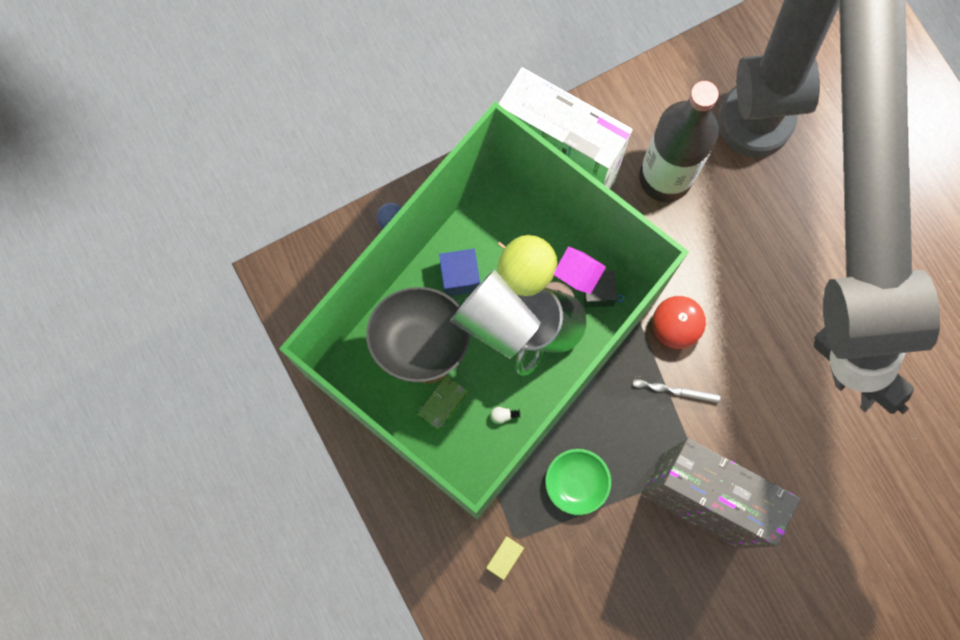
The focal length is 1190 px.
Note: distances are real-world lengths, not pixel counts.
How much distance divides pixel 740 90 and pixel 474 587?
0.742 metres

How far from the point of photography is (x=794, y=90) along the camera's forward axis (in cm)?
151.1

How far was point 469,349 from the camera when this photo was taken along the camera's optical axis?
63.76 inches

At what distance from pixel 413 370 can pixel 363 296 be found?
129 mm

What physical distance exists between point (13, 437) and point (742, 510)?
59.92 inches

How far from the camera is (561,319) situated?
148.1 cm

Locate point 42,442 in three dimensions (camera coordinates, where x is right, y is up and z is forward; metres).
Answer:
(-0.844, -0.236, 2.298)

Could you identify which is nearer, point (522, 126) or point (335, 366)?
point (522, 126)

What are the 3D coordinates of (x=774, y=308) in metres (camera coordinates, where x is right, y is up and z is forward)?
(0.404, 0.016, 1.632)

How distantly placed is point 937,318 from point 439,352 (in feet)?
2.009

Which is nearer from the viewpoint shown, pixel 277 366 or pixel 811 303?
pixel 811 303

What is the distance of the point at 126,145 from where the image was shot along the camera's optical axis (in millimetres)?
2418

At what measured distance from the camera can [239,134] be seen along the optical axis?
2421 mm

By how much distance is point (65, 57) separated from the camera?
245.6 centimetres

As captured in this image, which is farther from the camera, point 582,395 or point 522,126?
point 582,395

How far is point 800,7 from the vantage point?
135.1cm

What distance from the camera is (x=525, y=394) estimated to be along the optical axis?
160.7 cm
